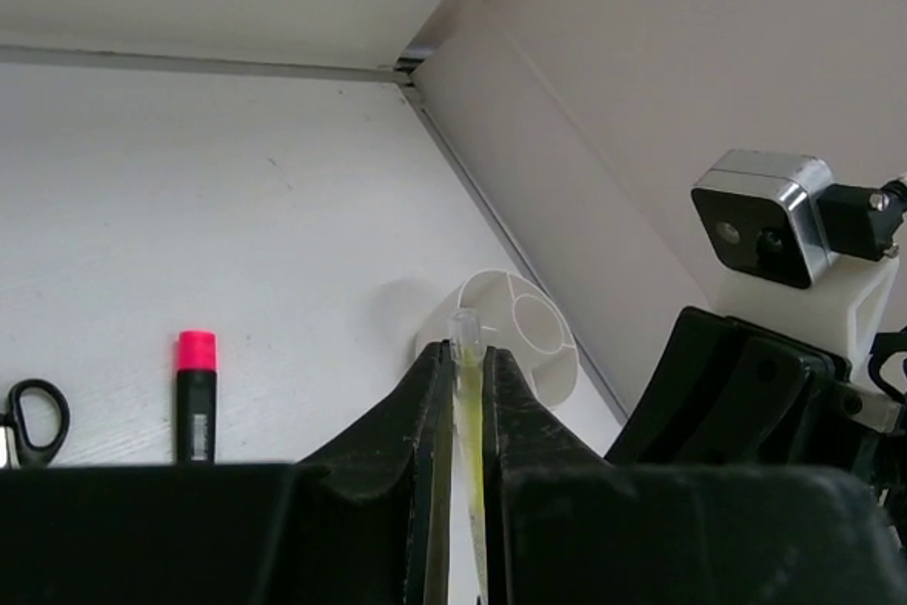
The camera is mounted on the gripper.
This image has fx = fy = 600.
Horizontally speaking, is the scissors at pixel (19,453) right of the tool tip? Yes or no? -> no
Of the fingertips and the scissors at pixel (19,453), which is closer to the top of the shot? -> The fingertips are nearer the top of the shot than the scissors at pixel (19,453).
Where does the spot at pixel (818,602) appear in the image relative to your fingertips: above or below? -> The spot at pixel (818,602) appears below the fingertips in the image.
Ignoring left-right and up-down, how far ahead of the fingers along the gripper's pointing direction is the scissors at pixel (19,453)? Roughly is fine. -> 0.07 m or so.
